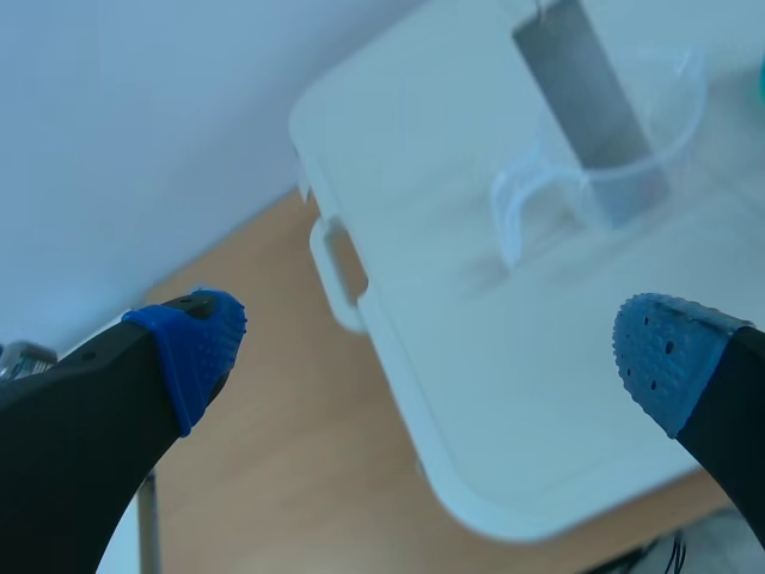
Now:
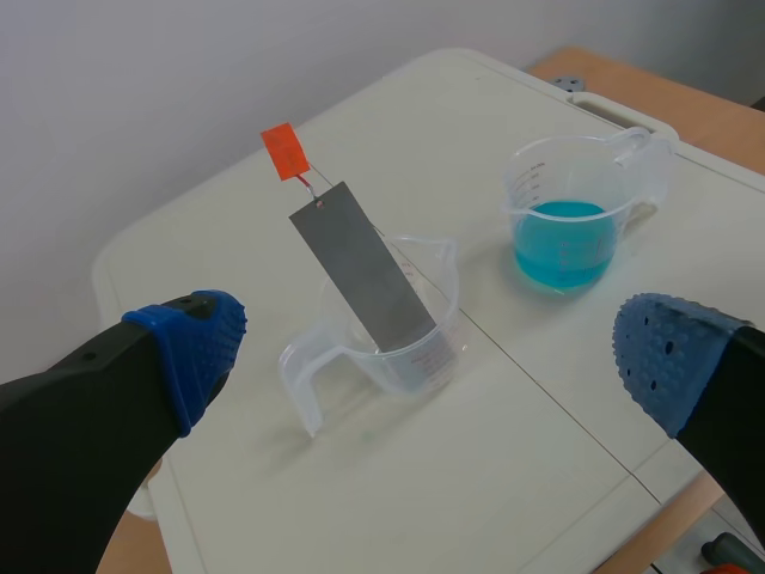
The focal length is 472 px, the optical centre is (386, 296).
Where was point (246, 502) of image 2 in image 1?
[450, 317]
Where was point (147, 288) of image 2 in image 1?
[342, 136]
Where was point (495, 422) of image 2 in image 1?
[714, 257]
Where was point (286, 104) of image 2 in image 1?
out of view
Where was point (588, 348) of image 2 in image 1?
out of view
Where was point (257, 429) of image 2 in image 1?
[456, 258]
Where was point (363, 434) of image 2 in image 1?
[564, 264]
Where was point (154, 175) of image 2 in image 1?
[332, 32]
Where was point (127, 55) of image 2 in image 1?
out of view
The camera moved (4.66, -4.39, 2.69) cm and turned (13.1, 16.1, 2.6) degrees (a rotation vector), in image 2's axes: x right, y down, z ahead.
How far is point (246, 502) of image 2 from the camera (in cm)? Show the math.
In image 1: (450, 317)
Lens distortion: small
With the camera's turn undone = (450, 317) rotated by (-13.1, -16.1, -2.6) degrees = (319, 429)
Disparity in x = 319 - 246 = 73 px
Pixels from centre = 319 - 386 = -67 px
Depth = (focal length * move right - pixels from centre * move ahead) / disparity = (472 * 4.66 - (-67) * 2.69) / 73 = (2199.52 - (-180.23)) / 73 = 2379.75 / 73 = 32.6 cm
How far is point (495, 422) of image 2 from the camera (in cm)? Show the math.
In image 1: (714, 257)
Lens distortion: small
With the camera's turn undone = (714, 257) rotated by (-13.1, -16.1, -2.6) degrees = (547, 354)
Disparity in y = 354 - 422 = -68 px
Pixels from centre = 354 - 296 = 58 px
Depth = (focal length * move down - pixels from centre * move ahead) / disparity = (472 * (-4.39) - 58 * 2.69) / (-68) = (-2072.08 - 156.02) / (-68) = -2228.1 / (-68) = 32.8 cm
